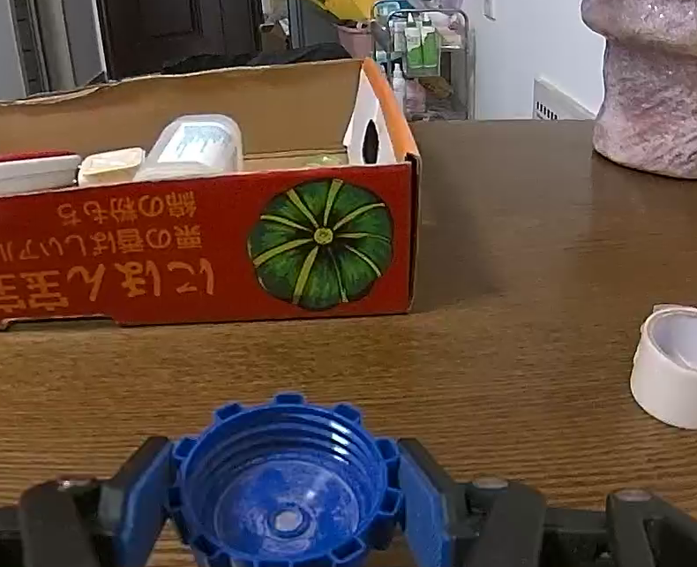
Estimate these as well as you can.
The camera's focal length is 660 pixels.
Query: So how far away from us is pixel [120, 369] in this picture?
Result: 0.26 m.
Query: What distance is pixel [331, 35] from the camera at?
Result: 2.75 m.
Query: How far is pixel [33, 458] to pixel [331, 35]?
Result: 2.79 m.
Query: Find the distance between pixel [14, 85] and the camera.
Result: 2.95 m.
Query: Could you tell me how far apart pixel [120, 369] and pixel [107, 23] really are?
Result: 4.67 m.
